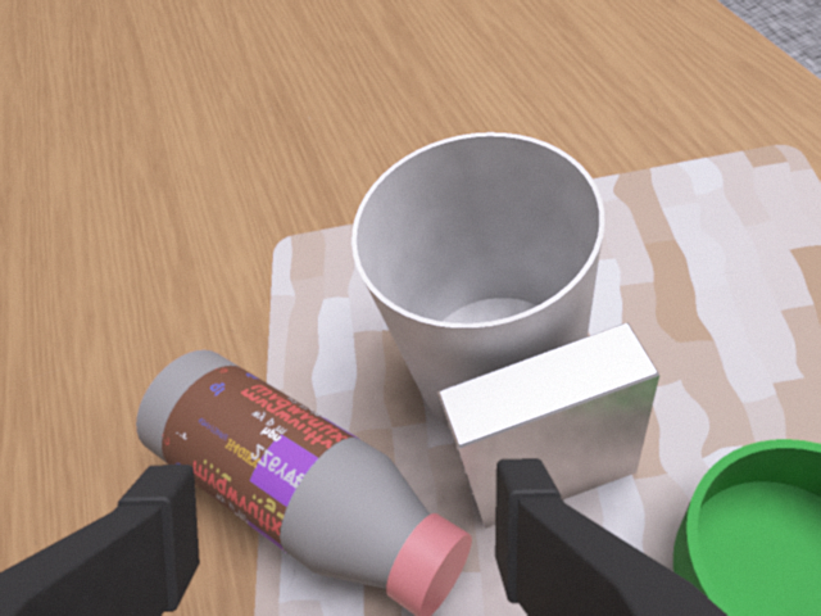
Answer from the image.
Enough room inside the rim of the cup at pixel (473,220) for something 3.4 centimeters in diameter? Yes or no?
yes
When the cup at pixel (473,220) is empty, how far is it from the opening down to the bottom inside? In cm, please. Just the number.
9.0
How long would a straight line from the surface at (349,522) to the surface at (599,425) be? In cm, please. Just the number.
8.3
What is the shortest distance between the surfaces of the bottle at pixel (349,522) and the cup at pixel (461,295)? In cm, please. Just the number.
2.7
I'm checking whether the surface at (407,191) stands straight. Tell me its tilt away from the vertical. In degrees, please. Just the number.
3
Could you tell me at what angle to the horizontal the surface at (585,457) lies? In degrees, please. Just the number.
90
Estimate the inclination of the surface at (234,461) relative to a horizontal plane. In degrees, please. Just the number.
25
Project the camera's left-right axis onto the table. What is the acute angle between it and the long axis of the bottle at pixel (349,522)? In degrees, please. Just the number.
34
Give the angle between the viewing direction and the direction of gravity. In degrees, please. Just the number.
36
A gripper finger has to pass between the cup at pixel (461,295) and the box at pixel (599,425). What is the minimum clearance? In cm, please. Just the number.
0.5
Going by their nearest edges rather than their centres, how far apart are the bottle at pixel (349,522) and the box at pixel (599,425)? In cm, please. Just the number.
0.8
